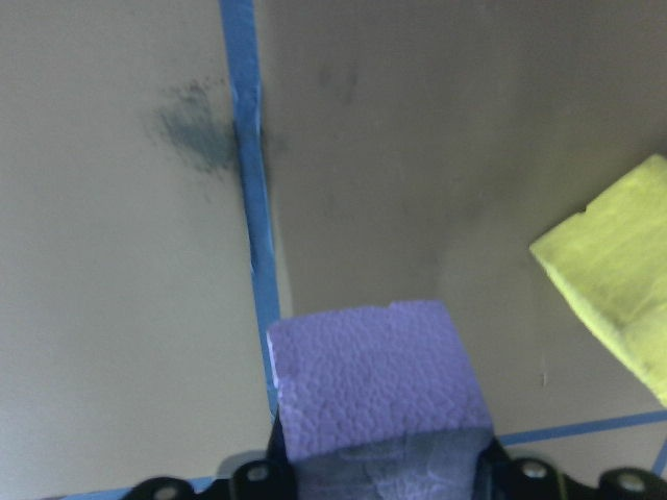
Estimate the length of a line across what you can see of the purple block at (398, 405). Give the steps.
Actual size: about 5.3 cm
Endpoints: (281, 420), (482, 395)
Apparent size = sqrt((482 - 281)^2 + (420 - 395)^2) = 203 px
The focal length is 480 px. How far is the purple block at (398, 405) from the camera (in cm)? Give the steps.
Distance from the camera = focal length * actual size / apparent size = 480 * 5.3 / 203 = 12.5 cm
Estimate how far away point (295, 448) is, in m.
0.118
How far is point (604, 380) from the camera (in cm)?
26.4
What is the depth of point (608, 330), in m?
0.170
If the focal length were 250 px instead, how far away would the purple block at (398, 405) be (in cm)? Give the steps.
Distance from the camera = focal length * actual size / apparent size = 250 * 5.3 / 203 = 6.5 cm
